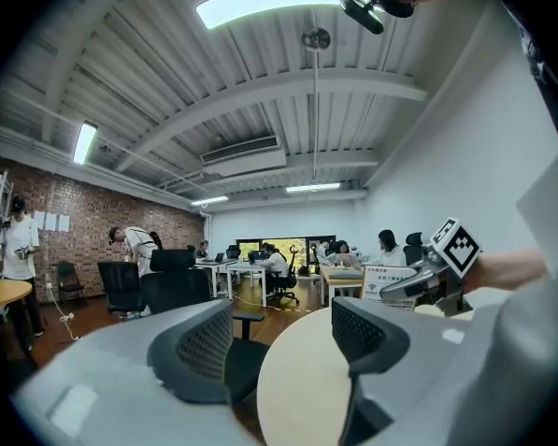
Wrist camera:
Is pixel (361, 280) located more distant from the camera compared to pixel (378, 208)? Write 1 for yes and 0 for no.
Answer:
0
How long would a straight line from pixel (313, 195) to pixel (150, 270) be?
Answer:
3.57 meters
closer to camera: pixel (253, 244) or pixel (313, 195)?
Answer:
pixel (313, 195)
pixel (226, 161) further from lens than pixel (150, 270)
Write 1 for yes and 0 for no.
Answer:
1
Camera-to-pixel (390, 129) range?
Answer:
1.68 meters
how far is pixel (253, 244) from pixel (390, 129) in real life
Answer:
4.49 meters
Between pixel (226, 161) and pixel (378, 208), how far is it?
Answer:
3.23 meters
